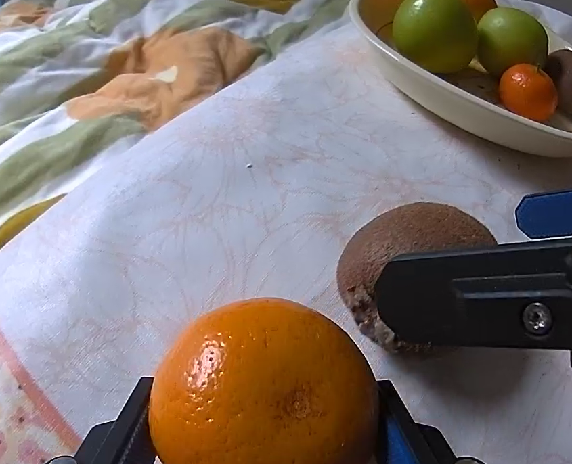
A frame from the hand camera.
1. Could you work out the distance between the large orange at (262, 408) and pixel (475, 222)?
about 92 millimetres
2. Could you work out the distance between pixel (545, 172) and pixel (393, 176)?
about 98 millimetres
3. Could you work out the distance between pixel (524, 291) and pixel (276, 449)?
about 55 millimetres
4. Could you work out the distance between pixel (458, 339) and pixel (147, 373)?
about 99 millimetres
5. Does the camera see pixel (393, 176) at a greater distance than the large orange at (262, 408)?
yes
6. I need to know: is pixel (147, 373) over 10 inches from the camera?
no
